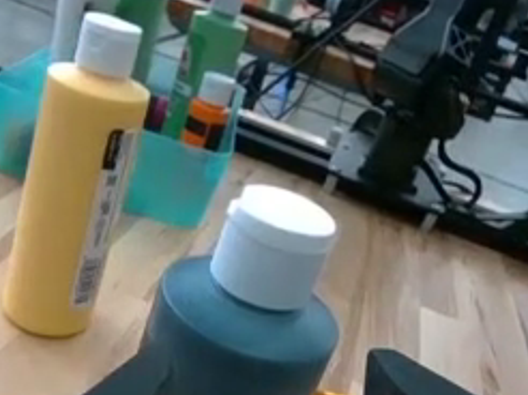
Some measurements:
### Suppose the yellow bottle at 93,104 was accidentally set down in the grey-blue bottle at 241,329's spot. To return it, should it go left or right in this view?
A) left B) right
A)

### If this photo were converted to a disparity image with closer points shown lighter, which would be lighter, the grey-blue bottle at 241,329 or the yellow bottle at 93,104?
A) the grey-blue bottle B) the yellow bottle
A)

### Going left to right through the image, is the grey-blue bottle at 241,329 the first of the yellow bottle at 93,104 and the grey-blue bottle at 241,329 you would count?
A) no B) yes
A)

